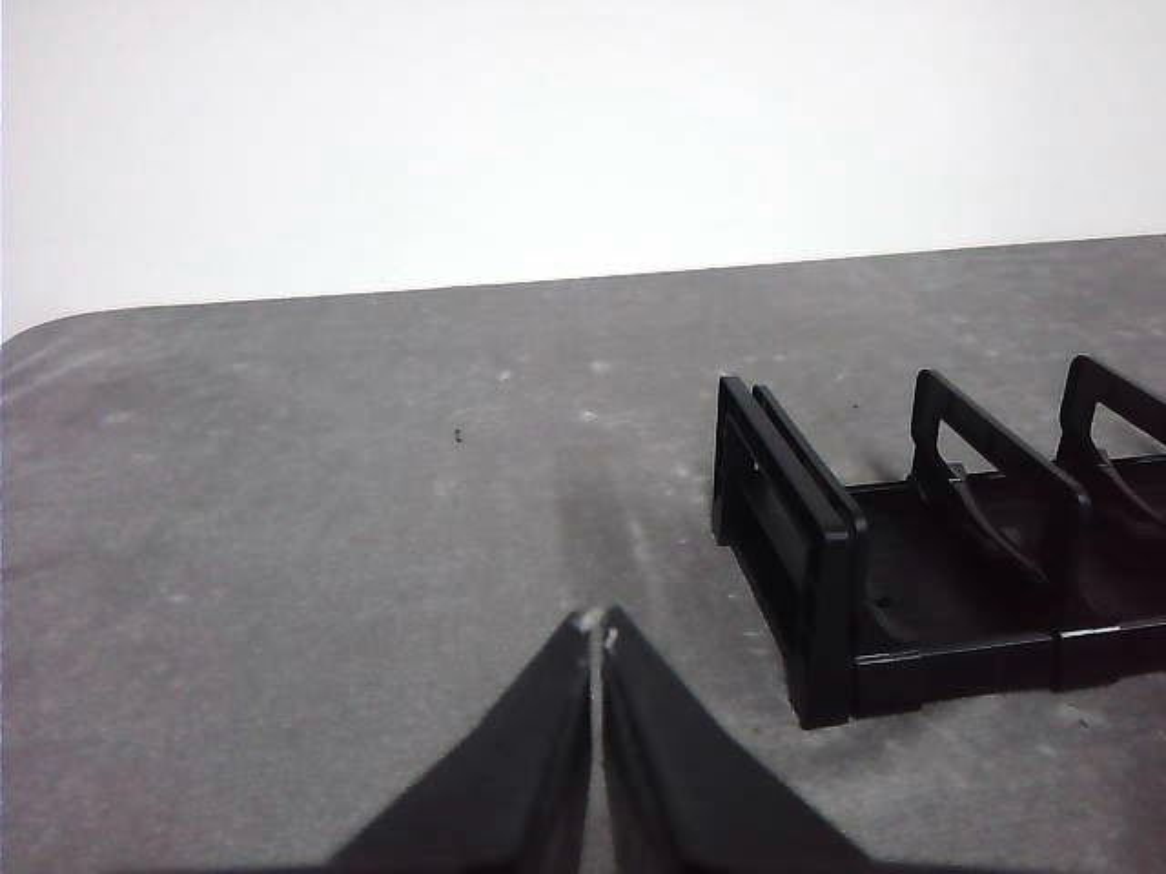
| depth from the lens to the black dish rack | 12.8 inches |
